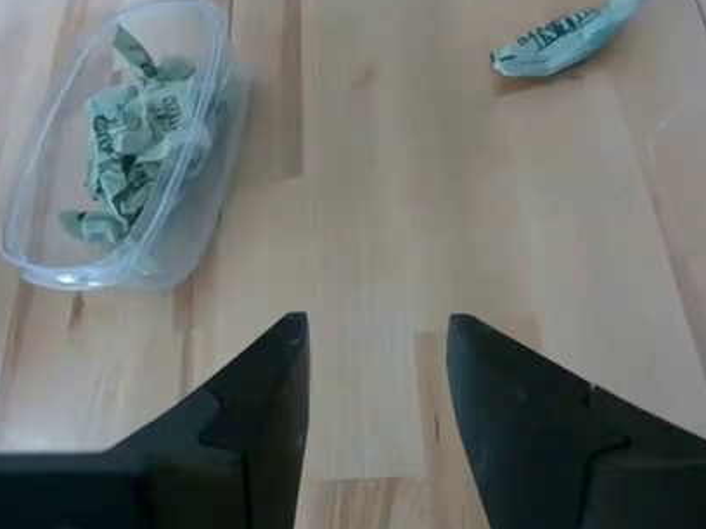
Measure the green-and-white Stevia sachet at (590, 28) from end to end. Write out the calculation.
Physical size ≈ 5.7 cm
Endpoints: (503, 73), (640, 3)
Size in the image = sqrt((640 - 503)^2 + (73 - 3)^2) = 154 px
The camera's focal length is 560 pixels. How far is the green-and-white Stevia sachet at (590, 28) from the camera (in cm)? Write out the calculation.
Depth = focal length * physical size / size in the image = 560 * 5.7 / 154 = 20.7 cm
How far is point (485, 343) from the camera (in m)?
0.090
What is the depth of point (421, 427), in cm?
19.3
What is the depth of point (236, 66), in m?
0.281
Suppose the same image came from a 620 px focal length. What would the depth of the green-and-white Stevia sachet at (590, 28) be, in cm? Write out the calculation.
Depth = focal length * physical size / size in the image = 620 * 5.7 / 154 = 22.9 cm
